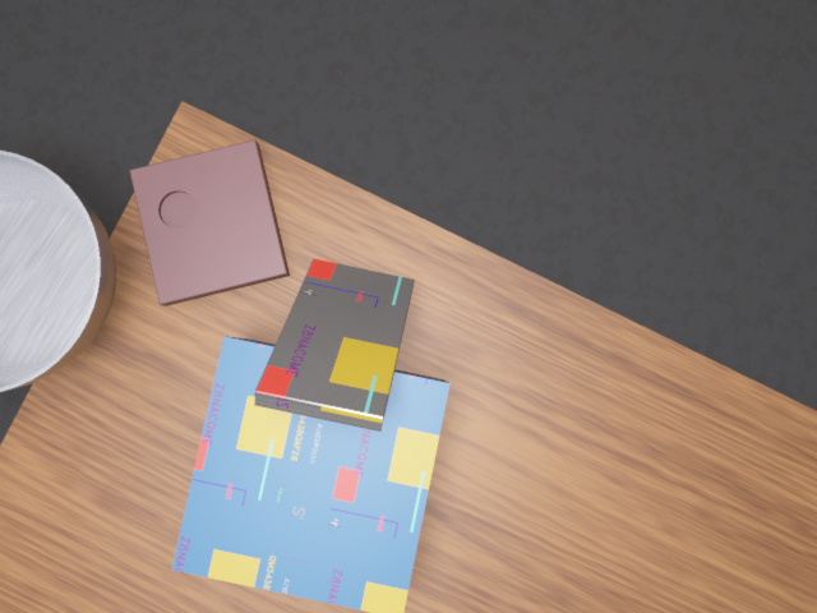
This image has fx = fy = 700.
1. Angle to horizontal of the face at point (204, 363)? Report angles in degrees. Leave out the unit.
0
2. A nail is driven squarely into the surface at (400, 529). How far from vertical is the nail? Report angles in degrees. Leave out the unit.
0
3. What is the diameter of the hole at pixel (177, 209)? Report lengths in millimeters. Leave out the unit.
18
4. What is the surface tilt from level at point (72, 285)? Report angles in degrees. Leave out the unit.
0
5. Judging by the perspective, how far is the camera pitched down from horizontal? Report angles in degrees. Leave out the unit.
86
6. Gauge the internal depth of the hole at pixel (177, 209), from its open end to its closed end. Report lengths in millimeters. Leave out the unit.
3
